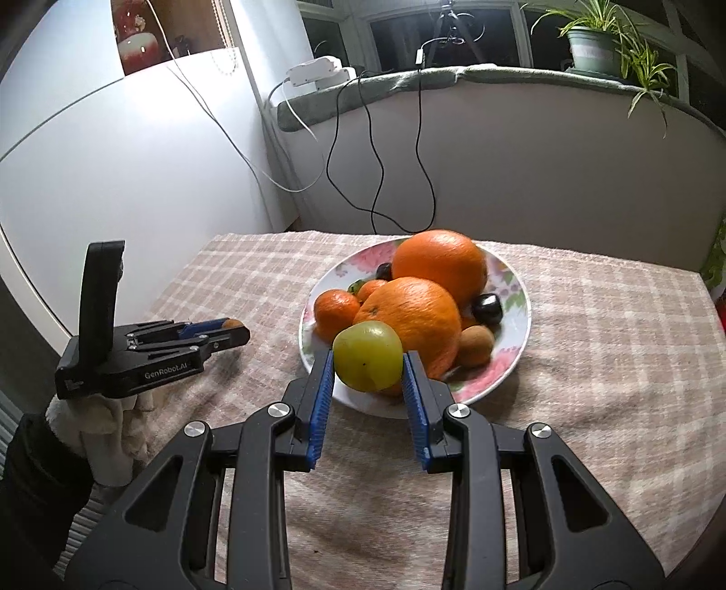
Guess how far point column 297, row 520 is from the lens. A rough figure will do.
approx. 13 cm
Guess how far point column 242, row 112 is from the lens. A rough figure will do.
approx. 51 cm
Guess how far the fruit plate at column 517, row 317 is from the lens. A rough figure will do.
approx. 18 cm
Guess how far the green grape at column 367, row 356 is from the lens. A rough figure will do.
approx. 11 cm
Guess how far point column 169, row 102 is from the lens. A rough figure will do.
approx. 35 cm
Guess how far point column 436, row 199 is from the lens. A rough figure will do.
approx. 57 cm
